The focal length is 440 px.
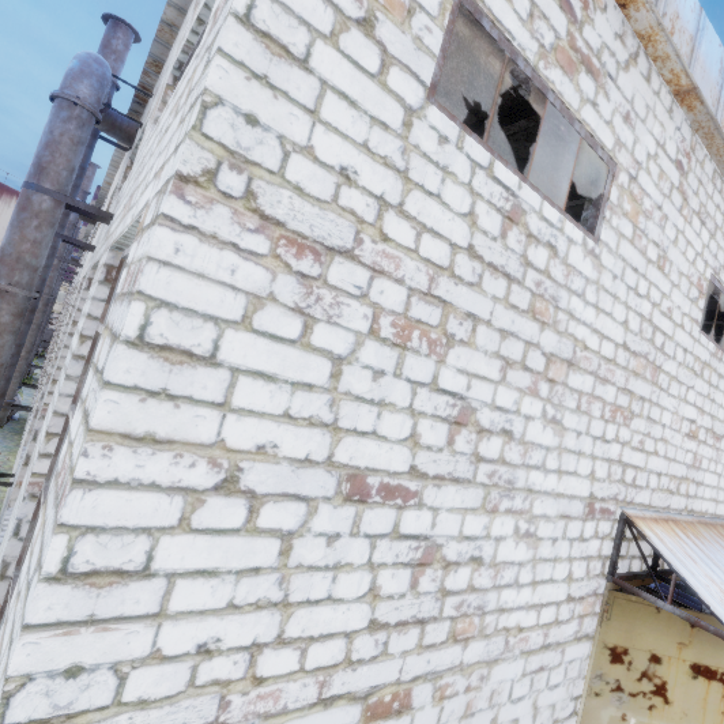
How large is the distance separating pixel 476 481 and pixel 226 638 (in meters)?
2.44

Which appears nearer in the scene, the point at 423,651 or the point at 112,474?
the point at 112,474

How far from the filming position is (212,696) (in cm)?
297

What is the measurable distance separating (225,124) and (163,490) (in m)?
2.19

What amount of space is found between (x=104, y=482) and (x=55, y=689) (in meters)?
1.11

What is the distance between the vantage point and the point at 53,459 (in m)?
5.65

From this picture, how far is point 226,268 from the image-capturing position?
267 cm

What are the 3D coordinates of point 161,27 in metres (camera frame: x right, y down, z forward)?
(-3.42, -5.71, 7.35)

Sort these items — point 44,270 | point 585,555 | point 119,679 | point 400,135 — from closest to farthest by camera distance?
point 119,679 < point 400,135 < point 585,555 < point 44,270

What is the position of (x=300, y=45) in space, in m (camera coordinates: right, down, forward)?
(-0.40, -2.04, 2.75)

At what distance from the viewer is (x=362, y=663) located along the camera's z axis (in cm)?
366

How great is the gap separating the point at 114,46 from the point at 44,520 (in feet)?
40.0

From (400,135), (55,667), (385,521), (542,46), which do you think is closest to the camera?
(55,667)

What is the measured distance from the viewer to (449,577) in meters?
4.15

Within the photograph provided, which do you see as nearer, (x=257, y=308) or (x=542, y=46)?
(x=257, y=308)

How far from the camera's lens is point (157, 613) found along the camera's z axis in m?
2.71

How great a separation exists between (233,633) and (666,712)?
6.67 metres

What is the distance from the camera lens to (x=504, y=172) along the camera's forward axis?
12.9 ft

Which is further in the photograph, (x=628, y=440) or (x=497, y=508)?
(x=628, y=440)

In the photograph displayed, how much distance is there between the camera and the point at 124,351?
2.43m

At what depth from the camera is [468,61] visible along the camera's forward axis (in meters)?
5.90

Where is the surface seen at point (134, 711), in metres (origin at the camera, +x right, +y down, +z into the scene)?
(-1.33, 2.04, 2.70)

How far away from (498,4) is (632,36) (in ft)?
8.14
